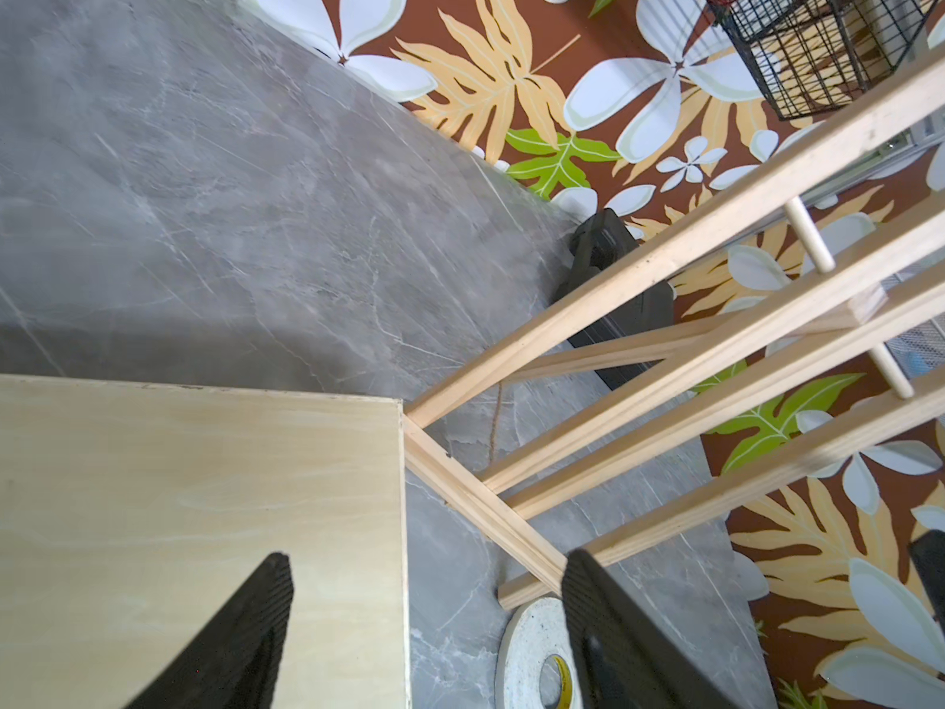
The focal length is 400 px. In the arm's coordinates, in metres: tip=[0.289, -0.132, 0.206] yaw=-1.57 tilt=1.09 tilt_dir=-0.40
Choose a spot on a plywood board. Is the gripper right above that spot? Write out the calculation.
Plywood board: pixel (72, 513)
Spot straight below the gripper: (231, 575)
Gap right in the image ~ -0.077 m
Gap up in the image ~ 0.019 m
Image right, in the arm's axes = (cos(yaw), sin(yaw)) = (cos(-1.57), sin(-1.57)) = (0.001, -1.000)
Image up, in the arm's axes = (-sin(yaw), cos(yaw)) = (1.000, 0.001)
Move = gap right * image right + gap up * image up = -0.077 * (0.001, -1.000) + 0.019 * (1.000, 0.001) = (0.019, 0.077) m
New position = tip + move = (0.289, -0.132) + (0.019, 0.077) = (0.308, -0.055) m
Length of the move = sqrt(0.019**2 + 0.077**2) = 0.079 m
Lined up (within 0.02 m)? 0.079 >= 0.02, so no
